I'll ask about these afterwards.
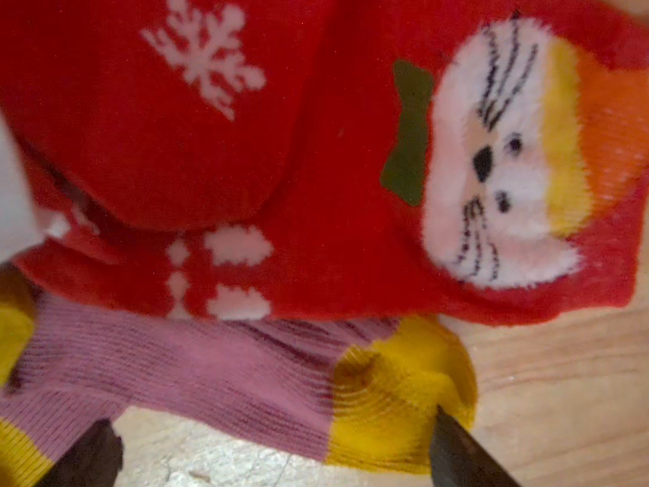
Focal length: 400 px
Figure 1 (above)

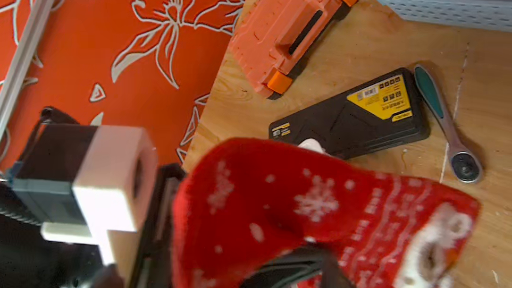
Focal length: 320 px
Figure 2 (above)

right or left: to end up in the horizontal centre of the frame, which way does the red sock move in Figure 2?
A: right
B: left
B
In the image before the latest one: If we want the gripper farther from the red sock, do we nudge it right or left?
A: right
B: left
B
